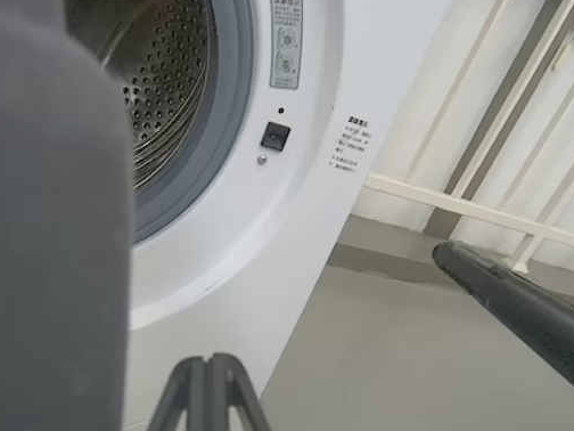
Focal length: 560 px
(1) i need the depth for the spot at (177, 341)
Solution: I'd estimate 52.4 cm.
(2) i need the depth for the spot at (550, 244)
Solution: I'd estimate 165.0 cm.
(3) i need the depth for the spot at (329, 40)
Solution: I'd estimate 44.8 cm.
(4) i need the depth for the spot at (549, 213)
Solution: I'd estimate 157.7 cm.
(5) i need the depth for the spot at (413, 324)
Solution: I'd estimate 130.3 cm.
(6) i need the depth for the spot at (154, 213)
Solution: I'd estimate 47.4 cm.
